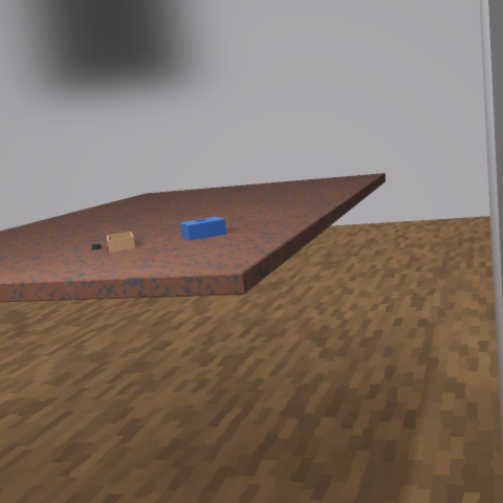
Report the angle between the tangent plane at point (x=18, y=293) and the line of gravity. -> 0 degrees.
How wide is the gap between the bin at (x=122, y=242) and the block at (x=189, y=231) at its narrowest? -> 0.088 meters.
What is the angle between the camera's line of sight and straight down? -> 79 degrees.
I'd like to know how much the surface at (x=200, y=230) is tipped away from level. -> 90 degrees.
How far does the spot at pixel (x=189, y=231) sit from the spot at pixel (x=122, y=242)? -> 0.117 meters.
